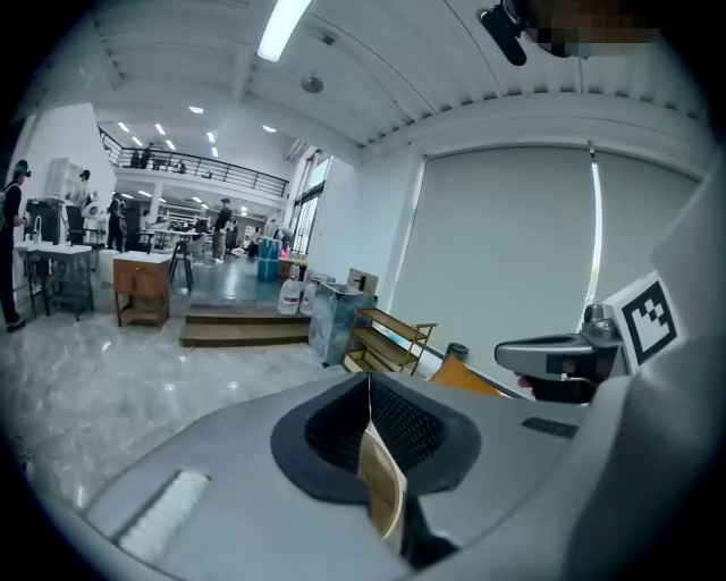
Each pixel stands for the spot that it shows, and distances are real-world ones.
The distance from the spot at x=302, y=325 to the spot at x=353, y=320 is 0.9 m.
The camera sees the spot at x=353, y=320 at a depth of 1.7 m.
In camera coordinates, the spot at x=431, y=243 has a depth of 1.7 m.
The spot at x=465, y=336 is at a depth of 1.3 m.
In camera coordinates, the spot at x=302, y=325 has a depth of 2.2 m.
